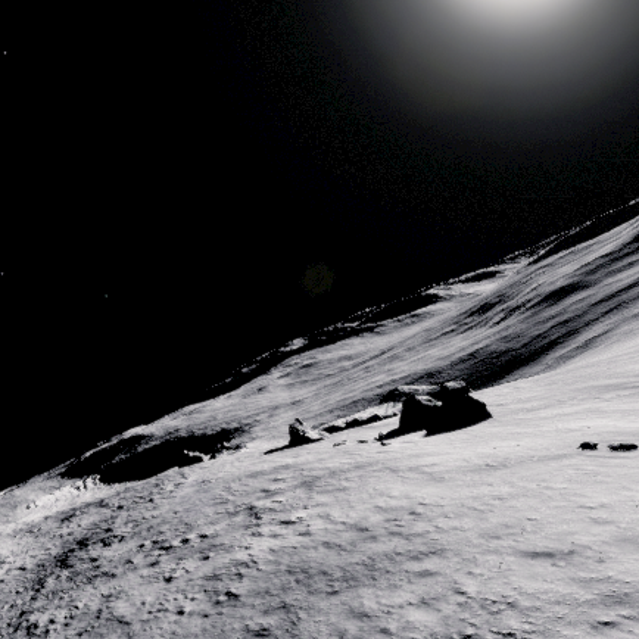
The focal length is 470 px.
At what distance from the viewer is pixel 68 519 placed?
142 ft

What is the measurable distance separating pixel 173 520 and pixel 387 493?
14233 millimetres

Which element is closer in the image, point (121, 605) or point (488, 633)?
point (488, 633)

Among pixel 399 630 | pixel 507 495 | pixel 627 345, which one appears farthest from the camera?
pixel 627 345

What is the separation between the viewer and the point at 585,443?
1886 cm

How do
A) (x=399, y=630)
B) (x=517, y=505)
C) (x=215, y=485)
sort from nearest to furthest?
1. (x=399, y=630)
2. (x=517, y=505)
3. (x=215, y=485)

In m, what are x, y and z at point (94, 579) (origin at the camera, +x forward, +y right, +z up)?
(19.71, -10.53, -12.28)

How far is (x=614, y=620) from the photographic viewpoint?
7569mm

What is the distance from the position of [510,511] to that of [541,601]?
4.61m

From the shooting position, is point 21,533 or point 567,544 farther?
point 21,533

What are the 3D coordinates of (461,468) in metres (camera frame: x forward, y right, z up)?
(18.90, 5.53, -6.12)

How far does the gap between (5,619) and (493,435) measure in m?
26.3

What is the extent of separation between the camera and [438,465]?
20.3m

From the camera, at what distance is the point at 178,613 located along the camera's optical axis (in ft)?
42.1

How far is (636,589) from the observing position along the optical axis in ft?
27.0

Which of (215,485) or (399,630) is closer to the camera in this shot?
(399,630)

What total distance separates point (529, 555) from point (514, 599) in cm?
179

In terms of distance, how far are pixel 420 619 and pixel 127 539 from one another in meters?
21.9

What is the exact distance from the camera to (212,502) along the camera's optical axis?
25639 mm

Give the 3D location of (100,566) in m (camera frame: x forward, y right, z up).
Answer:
(21.62, -11.19, -12.73)

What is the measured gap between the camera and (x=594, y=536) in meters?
10.5

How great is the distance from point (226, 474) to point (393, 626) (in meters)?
26.1

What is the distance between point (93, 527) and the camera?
33.4 metres
